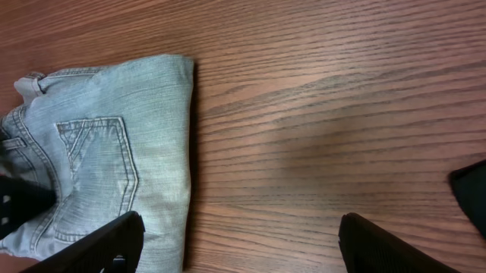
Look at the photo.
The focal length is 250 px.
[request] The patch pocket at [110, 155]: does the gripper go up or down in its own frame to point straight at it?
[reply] down
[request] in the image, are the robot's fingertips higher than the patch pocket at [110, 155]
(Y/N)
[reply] N
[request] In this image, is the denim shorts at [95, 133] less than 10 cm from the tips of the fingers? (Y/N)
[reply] N
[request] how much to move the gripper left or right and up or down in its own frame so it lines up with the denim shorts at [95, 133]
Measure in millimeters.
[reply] left by 157 mm and down by 35 mm
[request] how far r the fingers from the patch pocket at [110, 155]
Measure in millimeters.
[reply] around 206 mm
